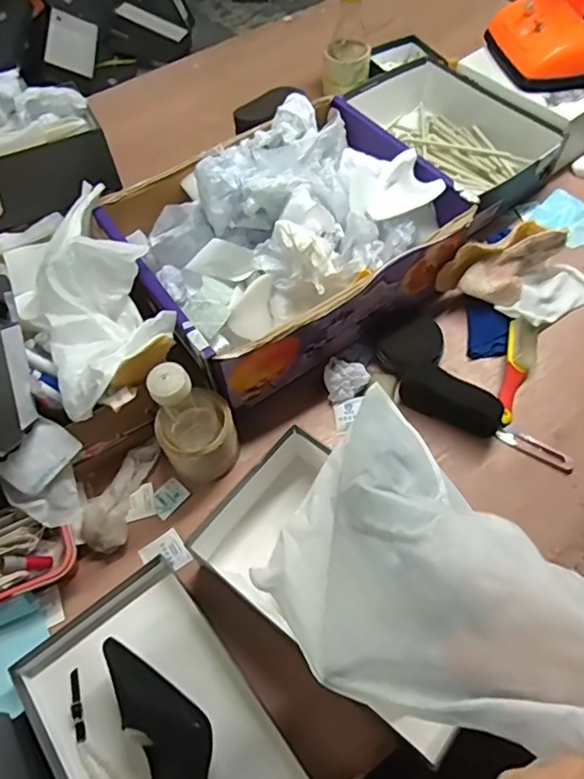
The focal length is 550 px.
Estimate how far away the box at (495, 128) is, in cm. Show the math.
Edge pixels: (388, 72), (536, 193)
True size across the line of sight: about 31.9 cm
Size in the image = sqrt((536 - 388)^2 + (193 - 72)^2) = 191 px
Depth = focal length * true size / size in the image = 550 * 31.9 / 191 = 91.9 cm
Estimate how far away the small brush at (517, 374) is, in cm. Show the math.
Edge pixels: (523, 319), (507, 425)
True size across the line of sight: about 14.1 cm
Size in the image = sqrt((523 - 507)^2 + (425 - 319)^2) = 107 px
Depth = focal length * true size / size in the image = 550 * 14.1 / 107 = 72.5 cm
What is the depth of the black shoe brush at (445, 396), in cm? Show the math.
Edge pixels: (402, 377), (501, 426)
True size across the line of sight: about 13.9 cm
Size in the image = sqrt((501 - 402)^2 + (426 - 377)^2) = 110 px
Depth = focal length * true size / size in the image = 550 * 13.9 / 110 = 69.5 cm
